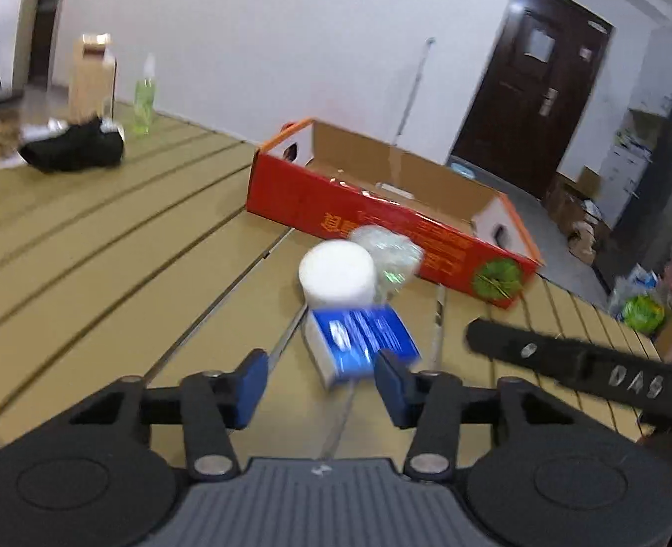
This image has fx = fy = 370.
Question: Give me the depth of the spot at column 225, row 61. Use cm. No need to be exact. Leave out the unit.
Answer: 154

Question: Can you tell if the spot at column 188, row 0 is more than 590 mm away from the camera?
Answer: Yes.

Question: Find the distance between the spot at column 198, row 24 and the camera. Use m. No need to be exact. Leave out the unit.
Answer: 1.47

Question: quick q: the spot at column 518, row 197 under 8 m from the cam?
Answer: Yes.

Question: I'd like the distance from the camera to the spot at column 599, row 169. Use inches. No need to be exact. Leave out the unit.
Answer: 117

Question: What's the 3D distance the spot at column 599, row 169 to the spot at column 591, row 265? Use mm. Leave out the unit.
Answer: 1423

